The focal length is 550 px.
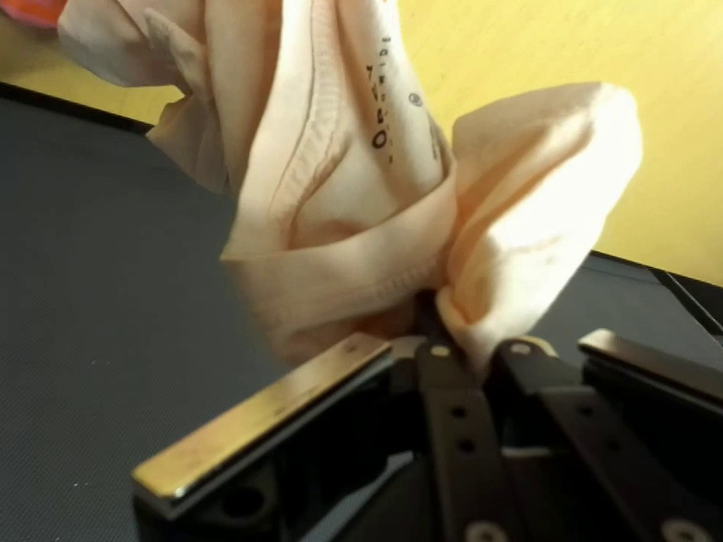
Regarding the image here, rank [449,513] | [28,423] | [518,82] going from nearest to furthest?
[449,513]
[28,423]
[518,82]

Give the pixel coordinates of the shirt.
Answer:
(346, 180)

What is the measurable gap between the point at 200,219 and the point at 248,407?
1.449ft

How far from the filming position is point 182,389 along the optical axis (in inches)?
15.05

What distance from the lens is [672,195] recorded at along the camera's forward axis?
108.6 cm

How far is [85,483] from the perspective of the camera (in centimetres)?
31.2

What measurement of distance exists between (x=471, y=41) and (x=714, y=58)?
0.444 meters

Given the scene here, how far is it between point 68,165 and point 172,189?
9.1 centimetres

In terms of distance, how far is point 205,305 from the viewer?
450 mm

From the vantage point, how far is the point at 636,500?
75mm

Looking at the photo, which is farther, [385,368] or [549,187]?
[549,187]

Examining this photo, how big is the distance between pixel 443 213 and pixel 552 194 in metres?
0.030

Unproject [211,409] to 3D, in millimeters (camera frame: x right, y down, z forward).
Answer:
(-104, 96, 382)

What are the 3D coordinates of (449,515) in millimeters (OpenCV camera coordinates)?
(11, 32, 72)

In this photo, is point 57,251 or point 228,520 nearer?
point 228,520

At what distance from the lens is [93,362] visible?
36.2 cm

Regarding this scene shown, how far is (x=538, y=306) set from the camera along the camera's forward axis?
0.468ft

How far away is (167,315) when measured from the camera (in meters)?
0.421
